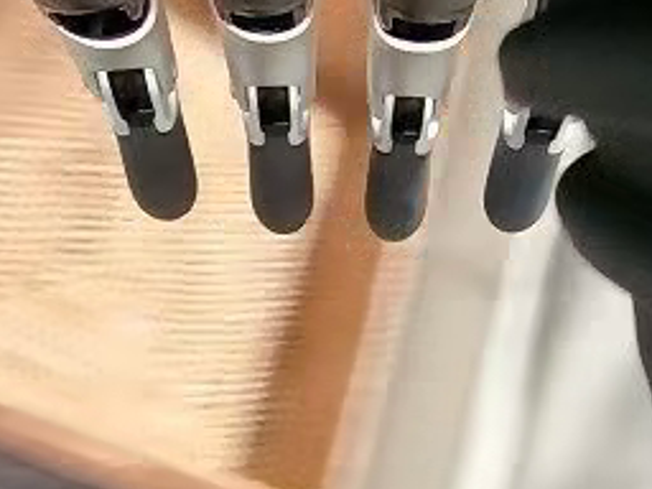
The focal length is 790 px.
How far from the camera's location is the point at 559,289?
0.542 m

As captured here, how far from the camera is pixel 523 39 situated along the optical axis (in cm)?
7.2

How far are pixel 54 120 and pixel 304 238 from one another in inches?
7.41

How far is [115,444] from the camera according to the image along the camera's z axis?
366mm

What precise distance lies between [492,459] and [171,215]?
1.155ft

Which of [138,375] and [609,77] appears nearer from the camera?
[609,77]

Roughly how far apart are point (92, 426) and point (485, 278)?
29.6cm

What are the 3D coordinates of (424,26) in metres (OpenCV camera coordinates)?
(0.016, -0.035, 0.141)

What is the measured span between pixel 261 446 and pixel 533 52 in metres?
0.475

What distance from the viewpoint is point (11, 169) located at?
465 mm

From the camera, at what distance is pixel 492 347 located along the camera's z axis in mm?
518

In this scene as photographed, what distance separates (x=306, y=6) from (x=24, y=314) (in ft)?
1.164

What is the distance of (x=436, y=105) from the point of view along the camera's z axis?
0.161 meters

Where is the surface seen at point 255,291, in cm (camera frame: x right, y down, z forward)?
(-4.9, 3.4, 55.6)

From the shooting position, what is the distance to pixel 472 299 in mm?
536

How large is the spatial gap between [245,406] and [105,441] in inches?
6.89

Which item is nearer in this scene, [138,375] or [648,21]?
[648,21]

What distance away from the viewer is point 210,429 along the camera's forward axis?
1.676ft

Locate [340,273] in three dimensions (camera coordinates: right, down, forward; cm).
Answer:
(0.9, 2.1, 54.8)

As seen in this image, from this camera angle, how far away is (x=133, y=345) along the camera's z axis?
0.491 meters
